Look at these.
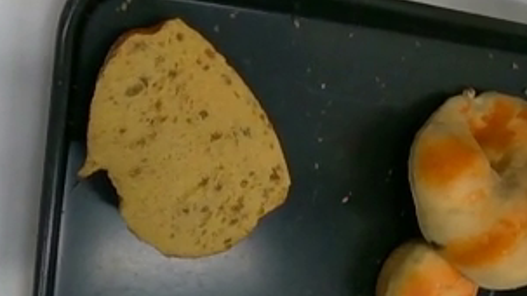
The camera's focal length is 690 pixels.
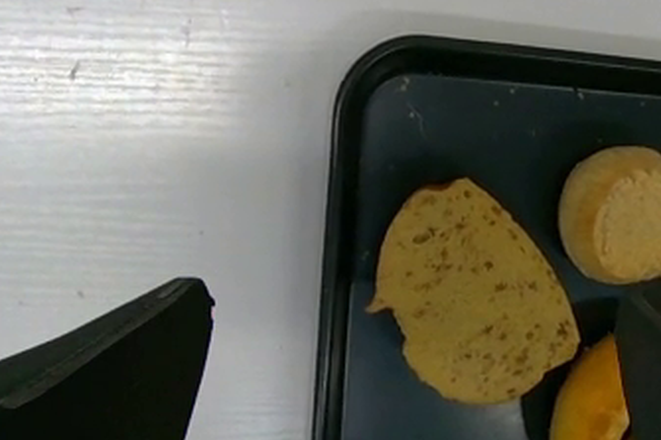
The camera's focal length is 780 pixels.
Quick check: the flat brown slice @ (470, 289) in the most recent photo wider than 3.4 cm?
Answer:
yep
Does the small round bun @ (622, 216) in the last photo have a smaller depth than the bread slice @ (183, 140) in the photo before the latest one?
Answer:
nope
